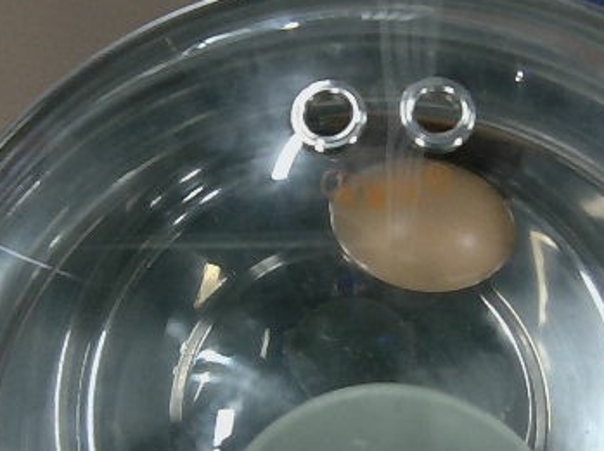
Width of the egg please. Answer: 6.0 centimetres
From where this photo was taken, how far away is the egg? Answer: 25.9 centimetres
